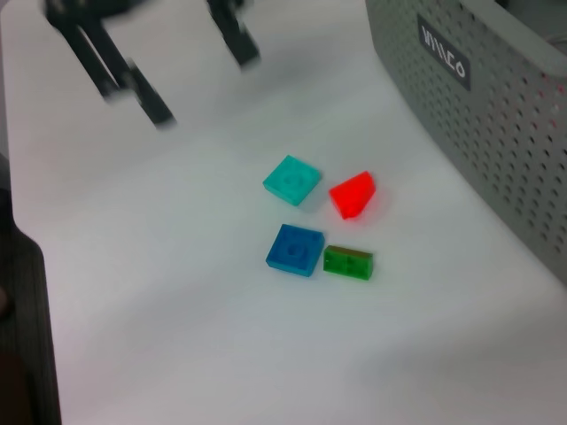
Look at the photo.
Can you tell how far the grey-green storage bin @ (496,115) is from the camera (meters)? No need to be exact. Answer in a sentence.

In this image, the depth of the grey-green storage bin @ (496,115) is roughly 0.28 m.

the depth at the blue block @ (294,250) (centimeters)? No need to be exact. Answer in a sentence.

The blue block @ (294,250) has a depth from the camera of 37 cm.

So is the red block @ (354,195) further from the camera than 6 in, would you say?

yes

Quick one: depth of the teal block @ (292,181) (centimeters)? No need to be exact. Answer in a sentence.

The depth of the teal block @ (292,181) is 40 cm.

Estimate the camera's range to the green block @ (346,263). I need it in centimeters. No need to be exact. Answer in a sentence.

The green block @ (346,263) sits 35 cm from the camera.

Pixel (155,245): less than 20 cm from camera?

no

